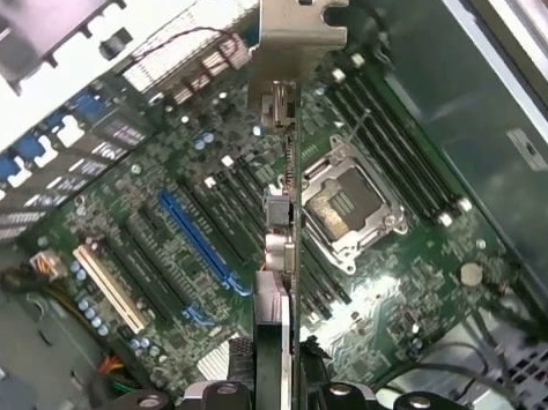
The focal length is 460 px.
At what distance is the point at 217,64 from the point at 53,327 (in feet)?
0.783

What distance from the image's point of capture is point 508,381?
1.272 feet

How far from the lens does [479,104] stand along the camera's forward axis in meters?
0.284

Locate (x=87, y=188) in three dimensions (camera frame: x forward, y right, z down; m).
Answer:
(0.378, -0.158, -0.014)

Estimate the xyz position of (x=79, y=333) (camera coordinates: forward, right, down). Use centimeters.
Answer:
(36.3, -16.0, 10.5)

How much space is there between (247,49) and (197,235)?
0.154 meters

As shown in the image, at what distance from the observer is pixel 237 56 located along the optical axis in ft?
1.161

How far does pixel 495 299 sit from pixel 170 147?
310 mm

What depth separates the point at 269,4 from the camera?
0.122m

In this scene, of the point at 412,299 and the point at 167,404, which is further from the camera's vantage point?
the point at 412,299

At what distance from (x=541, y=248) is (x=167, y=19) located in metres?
0.307

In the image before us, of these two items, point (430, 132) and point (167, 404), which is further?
point (430, 132)

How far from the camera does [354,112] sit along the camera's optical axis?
0.387 m

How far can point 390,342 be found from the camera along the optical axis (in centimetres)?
39.0

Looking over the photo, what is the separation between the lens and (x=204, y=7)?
0.867ft

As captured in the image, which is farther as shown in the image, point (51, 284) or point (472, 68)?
point (51, 284)

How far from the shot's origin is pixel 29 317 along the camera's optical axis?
0.320 m
